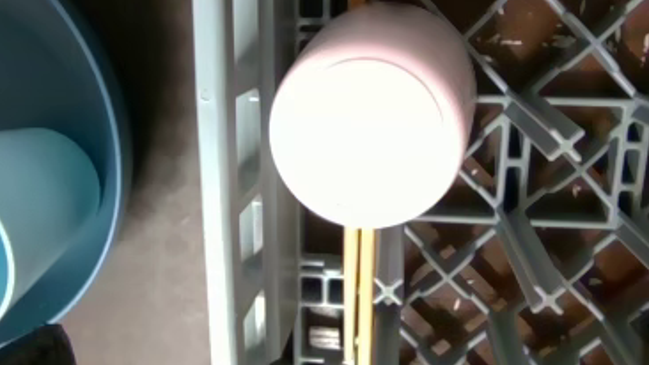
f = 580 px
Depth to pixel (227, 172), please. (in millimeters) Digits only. 182
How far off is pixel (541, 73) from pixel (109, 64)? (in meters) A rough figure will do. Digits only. 0.19
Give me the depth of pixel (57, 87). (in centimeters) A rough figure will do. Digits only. 28
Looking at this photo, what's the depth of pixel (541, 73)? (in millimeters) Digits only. 243
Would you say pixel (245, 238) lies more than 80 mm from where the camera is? yes
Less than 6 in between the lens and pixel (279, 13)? no
